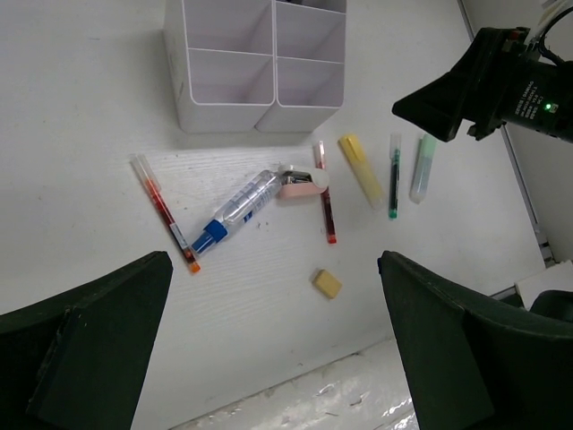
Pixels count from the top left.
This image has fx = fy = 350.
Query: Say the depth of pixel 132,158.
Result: 37.8 cm
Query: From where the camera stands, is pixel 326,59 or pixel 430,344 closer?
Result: Pixel 430,344
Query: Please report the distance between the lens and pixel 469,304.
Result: 8.7 cm
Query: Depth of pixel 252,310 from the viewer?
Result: 39.9 cm
